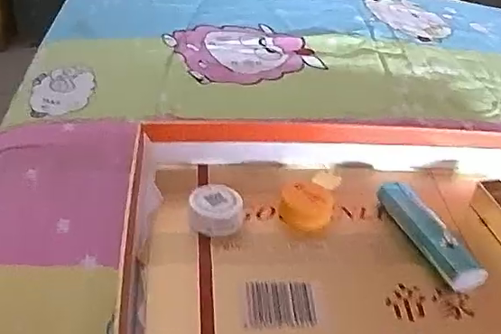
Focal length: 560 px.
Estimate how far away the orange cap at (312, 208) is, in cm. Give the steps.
True size ≈ 3.1 cm
Edge pixels: (277, 208), (334, 208)
Size in pixels = 334 − 277 = 57 px
Distance = focal length × true size ÷ size in pixels = 560 × 3.1 ÷ 57 = 30.5 cm
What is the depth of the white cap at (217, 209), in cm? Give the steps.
True size ≈ 2.9 cm
Edge pixels: (189, 211), (245, 209)
Size in pixels = √((245 − 189)² + (211 − 209)²) = 56 px
Distance = focal length × true size ÷ size in pixels = 560 × 2.9 ÷ 56 = 29.0 cm
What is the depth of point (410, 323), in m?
0.264
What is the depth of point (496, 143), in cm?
35.0
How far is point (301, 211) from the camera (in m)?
0.301
